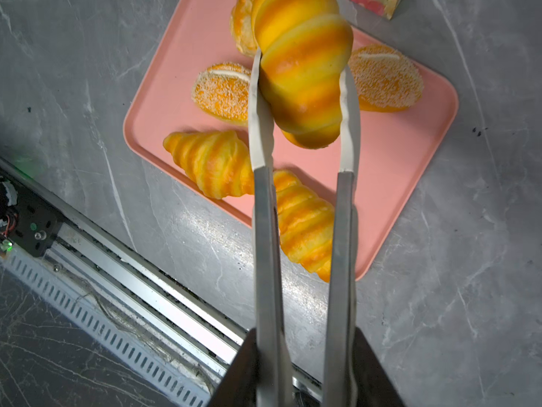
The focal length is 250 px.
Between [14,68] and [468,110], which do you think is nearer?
[468,110]

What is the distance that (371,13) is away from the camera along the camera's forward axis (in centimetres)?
30.1

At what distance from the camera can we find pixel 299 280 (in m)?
0.338

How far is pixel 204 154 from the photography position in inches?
12.15

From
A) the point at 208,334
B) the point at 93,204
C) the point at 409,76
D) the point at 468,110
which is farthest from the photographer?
the point at 93,204

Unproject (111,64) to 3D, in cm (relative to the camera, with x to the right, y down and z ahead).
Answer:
(-23.0, -19.1, 39.5)

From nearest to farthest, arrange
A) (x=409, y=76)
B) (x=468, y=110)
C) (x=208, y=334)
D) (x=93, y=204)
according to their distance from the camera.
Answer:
(x=409, y=76)
(x=468, y=110)
(x=208, y=334)
(x=93, y=204)

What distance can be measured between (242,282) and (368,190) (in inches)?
8.24

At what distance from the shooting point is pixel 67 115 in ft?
1.365

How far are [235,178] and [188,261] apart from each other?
14.5 cm

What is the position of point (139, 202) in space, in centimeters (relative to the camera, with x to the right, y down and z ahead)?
(-18.9, -0.2, 39.3)

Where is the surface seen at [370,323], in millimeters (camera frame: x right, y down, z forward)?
(132, 147, 316)

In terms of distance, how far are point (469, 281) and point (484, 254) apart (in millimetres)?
36

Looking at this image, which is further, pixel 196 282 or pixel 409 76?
pixel 196 282

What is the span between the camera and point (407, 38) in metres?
0.292

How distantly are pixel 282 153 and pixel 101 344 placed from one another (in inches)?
14.80

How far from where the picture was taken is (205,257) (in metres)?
0.371

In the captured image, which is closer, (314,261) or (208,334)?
(314,261)

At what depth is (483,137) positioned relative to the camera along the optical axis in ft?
0.901

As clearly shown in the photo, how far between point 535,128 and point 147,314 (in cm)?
56.7

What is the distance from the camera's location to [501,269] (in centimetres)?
27.5

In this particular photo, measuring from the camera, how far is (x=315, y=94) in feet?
0.363

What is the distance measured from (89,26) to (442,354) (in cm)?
65.2
